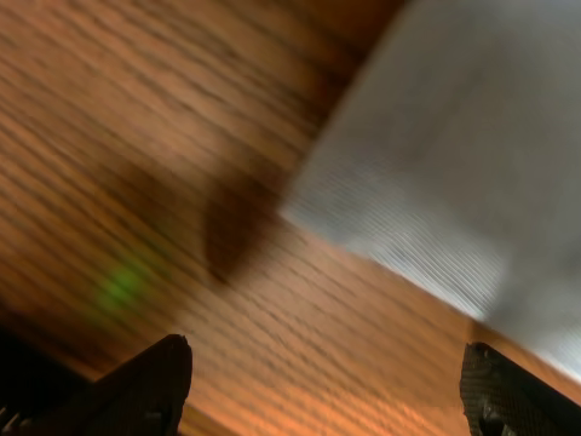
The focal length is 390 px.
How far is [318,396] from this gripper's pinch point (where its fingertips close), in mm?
36

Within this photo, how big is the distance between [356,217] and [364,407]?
6.9 cm

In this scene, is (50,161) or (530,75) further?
(50,161)

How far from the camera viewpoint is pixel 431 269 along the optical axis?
0.09 metres

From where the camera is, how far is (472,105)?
0.07 meters

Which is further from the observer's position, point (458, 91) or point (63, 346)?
point (63, 346)

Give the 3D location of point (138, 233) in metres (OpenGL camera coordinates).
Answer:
(-0.039, -0.004, -0.106)

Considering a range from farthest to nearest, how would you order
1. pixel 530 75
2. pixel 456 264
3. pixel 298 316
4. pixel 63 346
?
pixel 63 346 > pixel 298 316 > pixel 456 264 > pixel 530 75

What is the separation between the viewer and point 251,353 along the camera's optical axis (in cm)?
12.0

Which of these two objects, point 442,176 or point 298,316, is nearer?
point 442,176

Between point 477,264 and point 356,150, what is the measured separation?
0.124 feet

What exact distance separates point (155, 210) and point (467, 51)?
77 millimetres

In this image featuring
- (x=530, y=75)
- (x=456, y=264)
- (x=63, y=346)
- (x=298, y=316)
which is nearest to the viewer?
(x=530, y=75)

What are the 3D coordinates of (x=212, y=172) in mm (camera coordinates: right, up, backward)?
(-17, 10, -90)

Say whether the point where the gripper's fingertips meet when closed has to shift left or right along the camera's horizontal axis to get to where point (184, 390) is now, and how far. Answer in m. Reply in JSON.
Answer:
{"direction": "left", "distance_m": 0.034}

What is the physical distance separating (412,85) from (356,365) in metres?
0.08

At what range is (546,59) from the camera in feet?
0.20

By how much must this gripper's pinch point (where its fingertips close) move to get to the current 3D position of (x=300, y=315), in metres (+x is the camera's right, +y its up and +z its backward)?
(-0.005, 0.008, -0.012)

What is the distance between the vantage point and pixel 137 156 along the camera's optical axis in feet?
0.31

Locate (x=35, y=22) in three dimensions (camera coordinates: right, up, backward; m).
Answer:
(-0.050, 0.039, -0.083)

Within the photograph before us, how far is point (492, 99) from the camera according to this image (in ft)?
0.22

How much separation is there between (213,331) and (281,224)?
4.6cm

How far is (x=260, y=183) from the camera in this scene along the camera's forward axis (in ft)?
0.29

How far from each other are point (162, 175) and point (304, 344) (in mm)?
60

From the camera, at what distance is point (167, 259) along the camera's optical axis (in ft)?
0.35

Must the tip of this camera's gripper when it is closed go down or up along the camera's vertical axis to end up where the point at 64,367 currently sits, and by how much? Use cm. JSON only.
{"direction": "down", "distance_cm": 1.9}

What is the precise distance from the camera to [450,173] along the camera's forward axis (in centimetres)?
7.6
